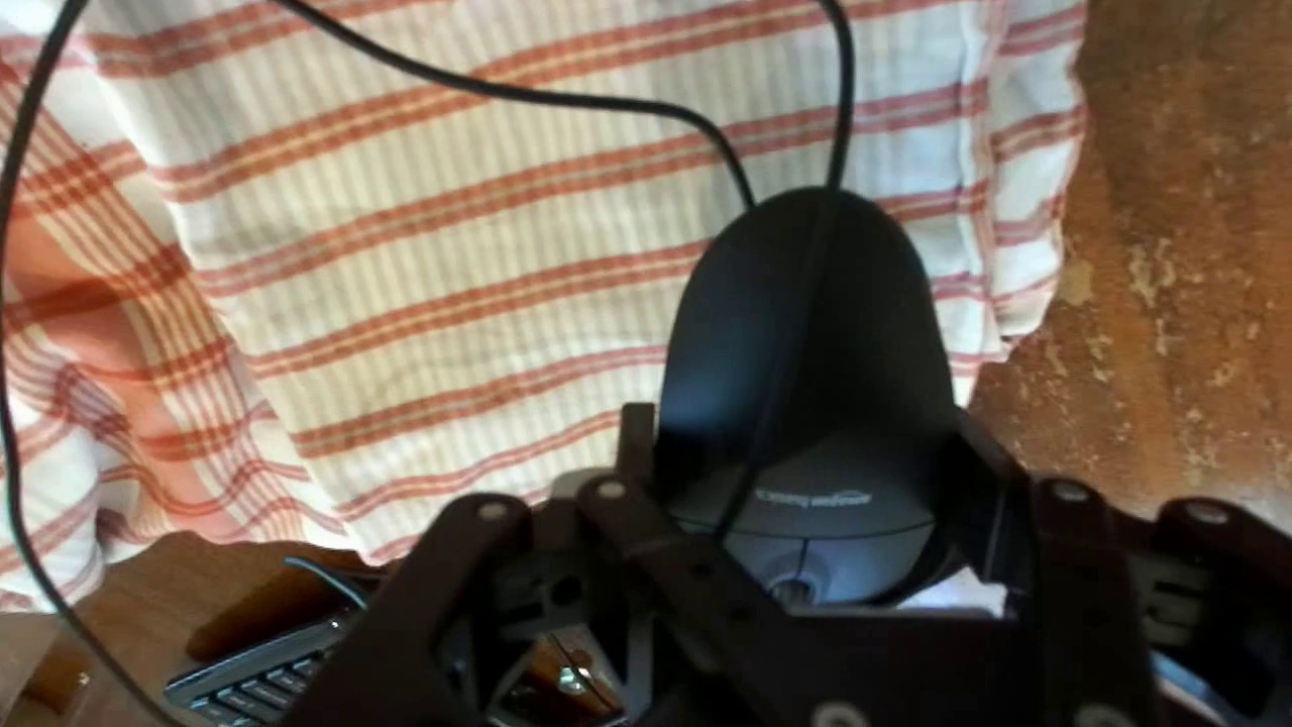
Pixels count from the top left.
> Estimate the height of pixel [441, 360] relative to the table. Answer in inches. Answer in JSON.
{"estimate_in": 1.1}
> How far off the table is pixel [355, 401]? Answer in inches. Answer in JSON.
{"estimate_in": 1.3}
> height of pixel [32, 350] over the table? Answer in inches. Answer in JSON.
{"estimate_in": 1.9}
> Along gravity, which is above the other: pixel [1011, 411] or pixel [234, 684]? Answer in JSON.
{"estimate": "pixel [234, 684]"}
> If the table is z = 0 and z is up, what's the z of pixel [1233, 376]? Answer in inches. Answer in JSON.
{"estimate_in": 0.0}
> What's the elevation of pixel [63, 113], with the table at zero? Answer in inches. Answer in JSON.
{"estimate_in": 1.0}
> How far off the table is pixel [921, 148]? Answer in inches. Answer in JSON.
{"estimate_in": 0.8}
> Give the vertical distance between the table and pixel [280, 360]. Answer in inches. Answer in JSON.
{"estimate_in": 1.4}
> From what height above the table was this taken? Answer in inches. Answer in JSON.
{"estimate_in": 8.3}
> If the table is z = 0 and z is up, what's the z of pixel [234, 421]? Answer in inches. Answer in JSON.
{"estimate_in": 1.3}
